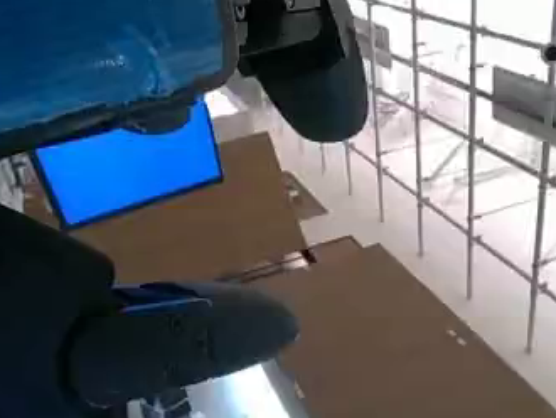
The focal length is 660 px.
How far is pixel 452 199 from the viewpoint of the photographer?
14.171ft

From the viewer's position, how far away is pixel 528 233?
381.8 centimetres

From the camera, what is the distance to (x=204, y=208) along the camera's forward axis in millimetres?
4152

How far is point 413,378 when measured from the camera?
122.61 inches

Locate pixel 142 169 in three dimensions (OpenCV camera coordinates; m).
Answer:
(-0.281, -0.081, 1.365)

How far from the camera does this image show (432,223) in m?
4.469

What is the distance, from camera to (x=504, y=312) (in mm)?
3858

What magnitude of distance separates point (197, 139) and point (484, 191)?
3.074 m

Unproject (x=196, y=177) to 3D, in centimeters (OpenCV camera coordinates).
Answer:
(-17.8, -6.6, 143.9)

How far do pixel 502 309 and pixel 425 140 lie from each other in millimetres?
1265

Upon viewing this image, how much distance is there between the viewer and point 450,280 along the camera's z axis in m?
4.230

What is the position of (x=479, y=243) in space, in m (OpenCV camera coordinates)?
(1.207, 0.213, 4.045)

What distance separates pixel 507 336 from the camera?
375.4 centimetres

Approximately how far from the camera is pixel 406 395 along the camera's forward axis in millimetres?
3028

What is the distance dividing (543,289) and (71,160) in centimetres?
303.5
